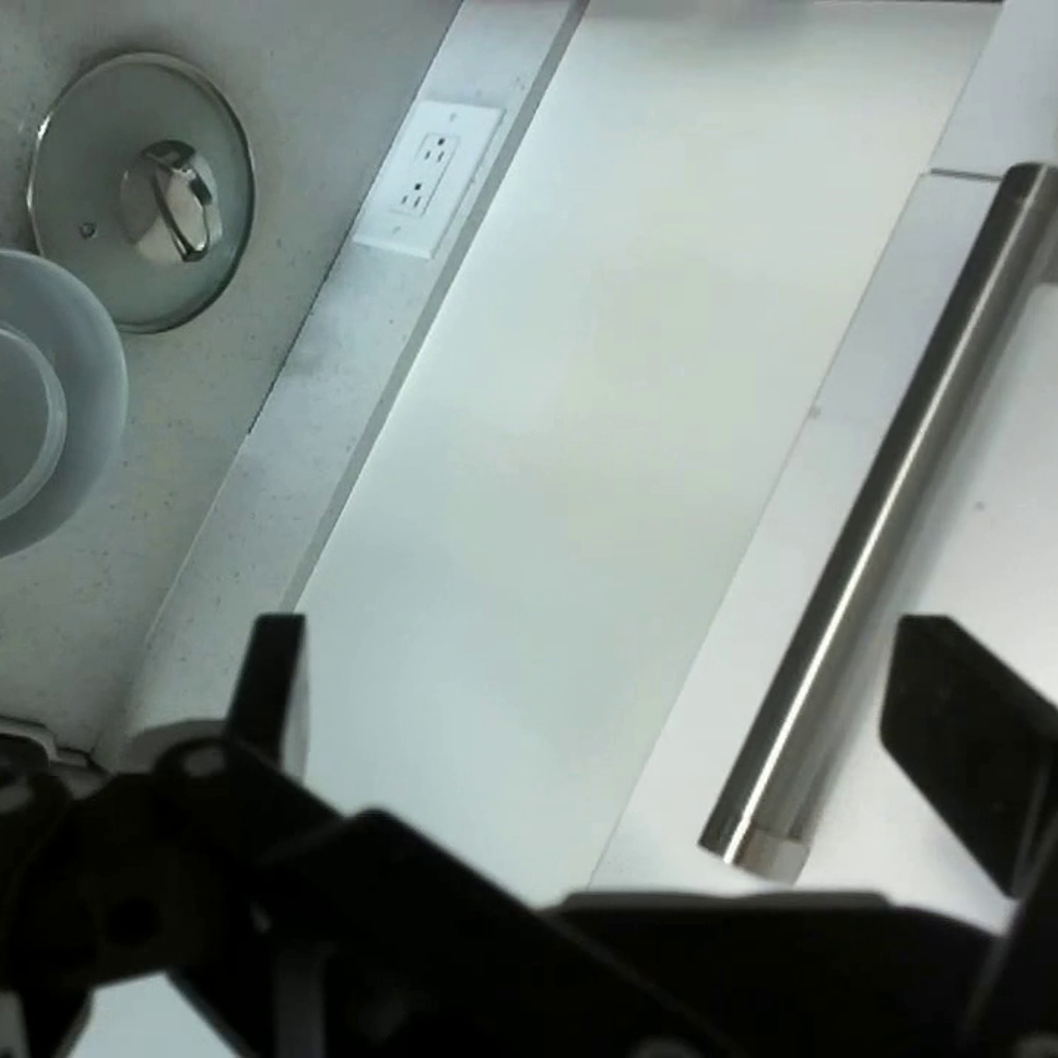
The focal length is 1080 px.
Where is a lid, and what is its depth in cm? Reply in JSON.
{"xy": [140, 188], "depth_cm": 67.5}
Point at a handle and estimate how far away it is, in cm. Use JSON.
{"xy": [761, 825], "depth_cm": 24.6}
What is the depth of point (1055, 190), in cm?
24.4
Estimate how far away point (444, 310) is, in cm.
80.8
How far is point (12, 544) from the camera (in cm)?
62.3
